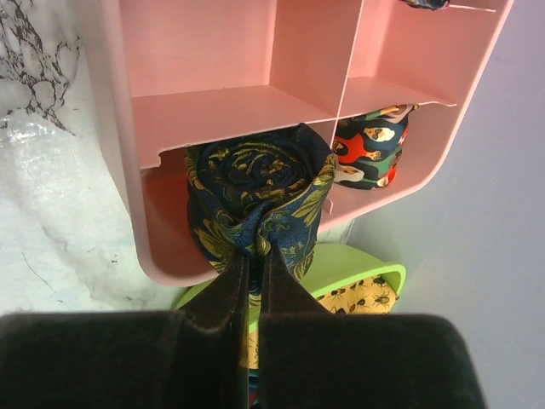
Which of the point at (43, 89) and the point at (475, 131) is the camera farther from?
The point at (475, 131).

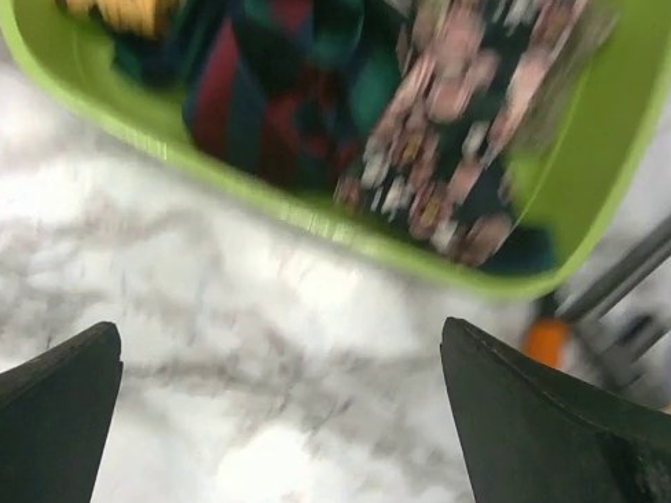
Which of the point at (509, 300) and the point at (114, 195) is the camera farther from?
The point at (509, 300).

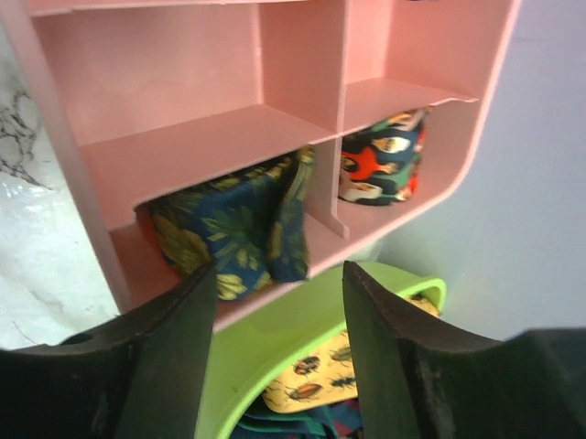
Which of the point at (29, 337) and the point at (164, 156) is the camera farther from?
The point at (29, 337).

